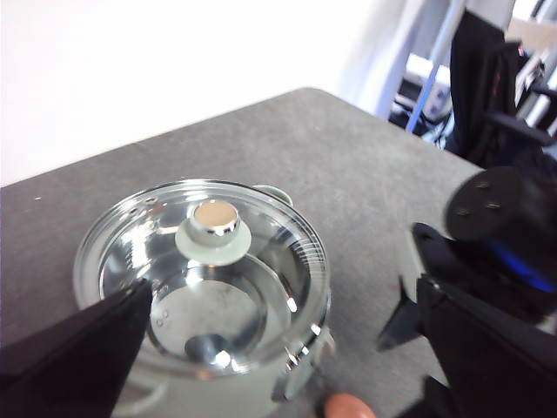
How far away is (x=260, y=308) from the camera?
19.31 inches

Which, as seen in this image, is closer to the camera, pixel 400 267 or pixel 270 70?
pixel 400 267

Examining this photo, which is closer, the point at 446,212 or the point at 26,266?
the point at 446,212

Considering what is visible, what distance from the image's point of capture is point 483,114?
4.664ft

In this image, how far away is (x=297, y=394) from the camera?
439 mm

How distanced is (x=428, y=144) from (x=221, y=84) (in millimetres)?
496

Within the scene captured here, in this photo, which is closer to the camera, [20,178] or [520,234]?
[520,234]

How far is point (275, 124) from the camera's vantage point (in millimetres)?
891

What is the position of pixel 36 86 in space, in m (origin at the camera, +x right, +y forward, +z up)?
(-0.352, 0.563, 0.175)

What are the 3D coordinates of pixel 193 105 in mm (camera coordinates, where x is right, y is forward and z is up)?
(-189, 819, 215)

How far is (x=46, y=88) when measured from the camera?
57.3cm

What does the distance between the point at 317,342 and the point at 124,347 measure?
27.8 cm

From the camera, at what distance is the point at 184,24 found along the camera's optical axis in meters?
0.70

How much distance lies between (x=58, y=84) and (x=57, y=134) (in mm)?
83

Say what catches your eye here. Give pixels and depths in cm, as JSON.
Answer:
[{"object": "lid", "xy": [131, 262], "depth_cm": 42.4}]

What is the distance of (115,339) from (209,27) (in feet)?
2.43

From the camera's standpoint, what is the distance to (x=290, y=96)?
101.9 centimetres

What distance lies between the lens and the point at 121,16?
602mm
